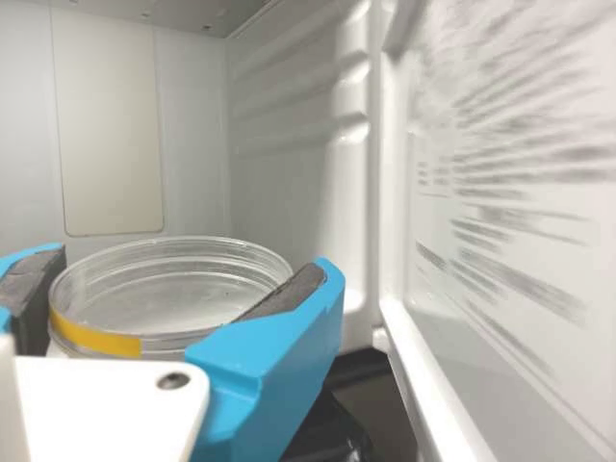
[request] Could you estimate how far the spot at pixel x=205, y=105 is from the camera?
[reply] 20.4 inches
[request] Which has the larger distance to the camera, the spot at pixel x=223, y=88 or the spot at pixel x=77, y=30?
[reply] The spot at pixel x=223, y=88
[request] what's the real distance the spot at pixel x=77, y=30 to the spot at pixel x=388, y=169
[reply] 13.6 inches
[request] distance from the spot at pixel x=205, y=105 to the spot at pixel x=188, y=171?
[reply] 3.2 inches
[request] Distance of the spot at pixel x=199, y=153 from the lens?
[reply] 20.8 inches
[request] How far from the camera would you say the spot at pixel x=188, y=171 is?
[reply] 20.7 inches
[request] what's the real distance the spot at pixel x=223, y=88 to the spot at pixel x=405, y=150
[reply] 12.0 inches
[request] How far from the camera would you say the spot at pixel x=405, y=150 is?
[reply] 11.2 inches
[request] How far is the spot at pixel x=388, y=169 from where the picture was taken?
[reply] 11.9 inches
